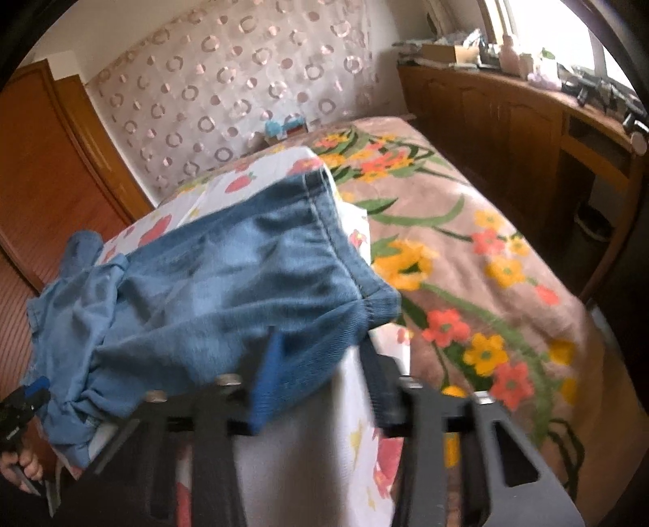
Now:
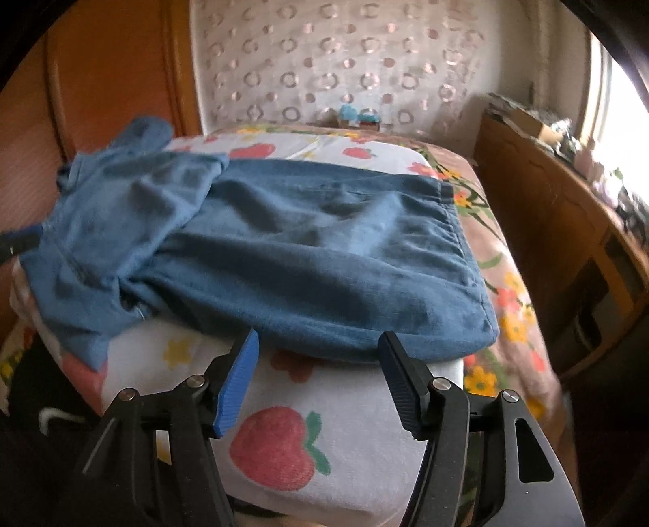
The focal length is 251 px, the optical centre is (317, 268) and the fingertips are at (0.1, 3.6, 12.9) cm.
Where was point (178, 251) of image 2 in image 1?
[100, 364]
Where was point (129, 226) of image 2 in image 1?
[76, 352]
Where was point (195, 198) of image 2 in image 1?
[106, 309]
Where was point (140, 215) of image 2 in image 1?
[80, 340]
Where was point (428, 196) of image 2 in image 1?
[294, 198]
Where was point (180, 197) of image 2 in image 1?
[96, 313]
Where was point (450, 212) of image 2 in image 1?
[318, 204]
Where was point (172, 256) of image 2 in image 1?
[99, 369]
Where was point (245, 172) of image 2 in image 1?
[142, 261]
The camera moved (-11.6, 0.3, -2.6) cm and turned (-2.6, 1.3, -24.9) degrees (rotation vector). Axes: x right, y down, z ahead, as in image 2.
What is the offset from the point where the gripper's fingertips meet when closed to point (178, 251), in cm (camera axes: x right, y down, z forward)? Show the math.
In image 1: (100, 364)
Lens distortion: too large to triangulate
Depth ≈ 18.0 cm
Right of the camera ≈ -11.3 cm
Down from the camera ≈ -1.4 cm
From the fingertips = (right, down, depth) - fingertips = (-11.3, -1.4, 18.0) - (0.1, 3.6, 12.9) = (-11.4, -5.0, 5.1) cm
If I closed now, would that point be between the fingertips? no
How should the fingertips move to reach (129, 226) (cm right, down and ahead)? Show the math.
In image 1: (76, 352)
Lens distortion: too large to triangulate
Depth ≈ 20.1 cm
Right of the camera ≈ -19.4 cm
Down from the camera ≈ -4.3 cm
From the fingertips = (right, down, depth) - fingertips = (-19.4, -4.3, 20.1) - (0.1, 3.6, 12.9) = (-19.5, -7.9, 7.2) cm
If I closed now, would that point be between the fingertips? no
